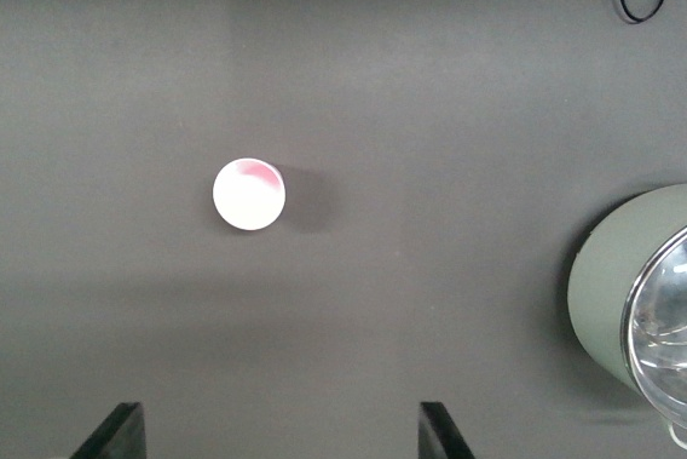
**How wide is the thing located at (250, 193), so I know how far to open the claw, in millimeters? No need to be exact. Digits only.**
84

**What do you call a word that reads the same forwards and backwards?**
A palindrome

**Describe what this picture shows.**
A grey surface is seen from above with a small round white object tinged pink, a pale green pot-like container with a clear lid at the right, part of a black loop at the top right, and two dark gripper fingers at the bottom.

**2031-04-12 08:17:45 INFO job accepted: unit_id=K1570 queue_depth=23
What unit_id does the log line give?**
K1570

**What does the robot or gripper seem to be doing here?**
It seems to be getting ready to handle something on the surface, though the exact task isn't clear.

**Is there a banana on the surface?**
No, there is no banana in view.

